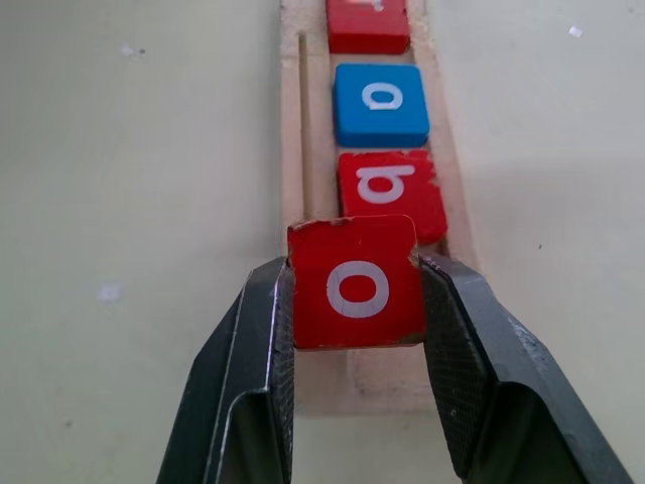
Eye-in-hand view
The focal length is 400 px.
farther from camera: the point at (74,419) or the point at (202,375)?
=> the point at (74,419)
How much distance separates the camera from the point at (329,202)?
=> 131mm
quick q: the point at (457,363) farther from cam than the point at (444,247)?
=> nope
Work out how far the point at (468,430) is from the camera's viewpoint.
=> 65mm
